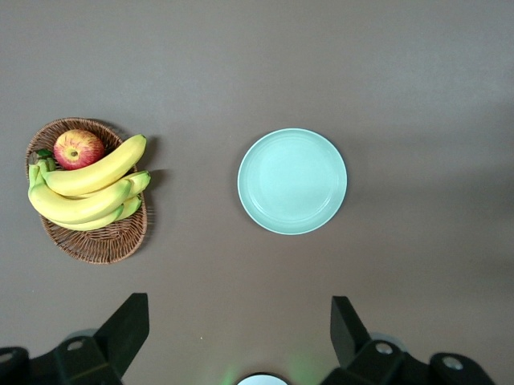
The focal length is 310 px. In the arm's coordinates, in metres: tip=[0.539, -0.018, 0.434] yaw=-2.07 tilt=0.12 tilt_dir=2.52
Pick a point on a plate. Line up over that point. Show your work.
Plate: at (291, 176)
Spot straight below the gripper: (257, 180)
Offset right in the picture ~ 0.065 m
Offset up in the picture ~ 0.006 m
Picture right, in the arm's axes = (cos(yaw), sin(yaw)) = (cos(-2.07), sin(-2.07)) = (-0.479, -0.878)
Picture up, in the arm's axes = (-sin(yaw), cos(yaw)) = (0.878, -0.479)
Move = offset right * picture right + offset up * picture up = 0.065 * (-0.479, -0.878) + 0.006 * (0.878, -0.479) = (-0.026, -0.060) m
Goal = tip + move = (0.539, -0.018) + (-0.026, -0.060) = (0.513, -0.078) m
Distance to move = sqrt((-0.026)**2 + (-0.060)**2) = 0.065 m
Lined up already (within 0.02 m)? 0.065 >= 0.02, so no
